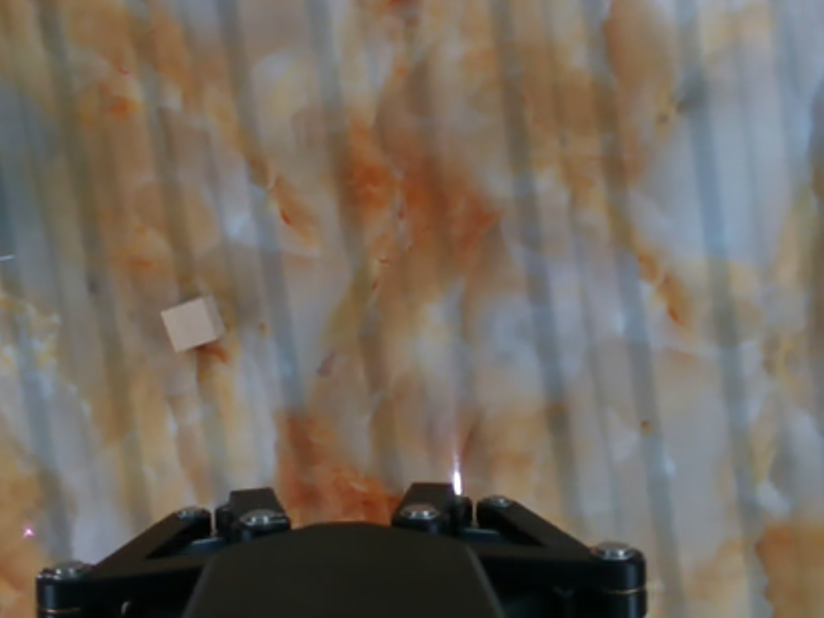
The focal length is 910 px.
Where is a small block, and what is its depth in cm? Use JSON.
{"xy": [192, 322], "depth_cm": 40.7}
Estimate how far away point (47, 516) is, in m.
0.44
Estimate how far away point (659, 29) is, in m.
0.41
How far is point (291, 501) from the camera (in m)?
0.43
